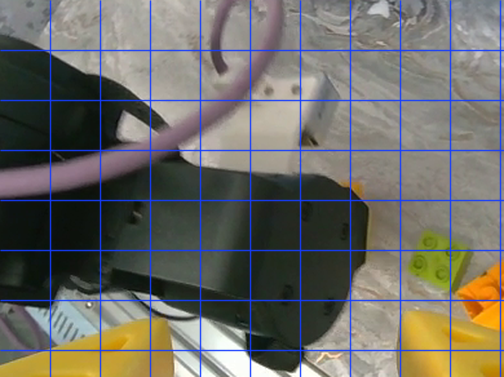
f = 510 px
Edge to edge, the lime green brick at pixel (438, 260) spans 0.03 m.
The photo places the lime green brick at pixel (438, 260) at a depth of 0.33 m.
